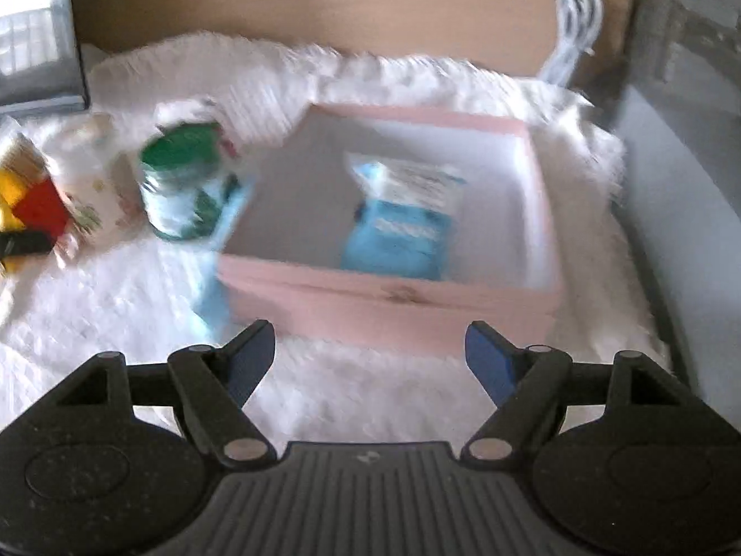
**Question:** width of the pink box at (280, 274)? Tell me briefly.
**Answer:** Just about 19.5 cm.

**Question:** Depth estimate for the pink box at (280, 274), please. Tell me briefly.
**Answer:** I'd say 21.8 cm.

